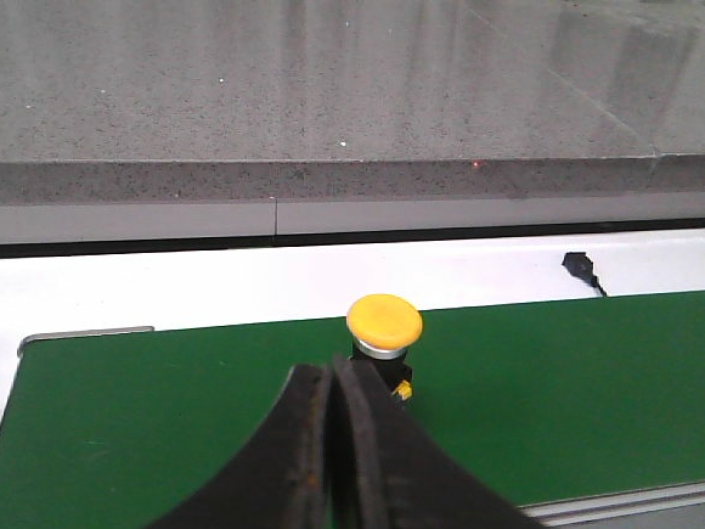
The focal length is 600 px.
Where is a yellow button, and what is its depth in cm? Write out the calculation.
Position in the image: (384, 321)
Edges: (347, 322), (422, 322)
Size in the image = 422 - 347 = 75 px
Actual size: about 4.0 cm
Distance from the camera = focal length * actual size / size in the image = 600 * 4.0 / 75 = 32.0 cm
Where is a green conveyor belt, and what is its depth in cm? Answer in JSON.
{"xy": [579, 398], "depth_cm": 37.0}
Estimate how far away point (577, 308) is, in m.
0.442
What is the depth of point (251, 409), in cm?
34.4
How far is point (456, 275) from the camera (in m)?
0.573
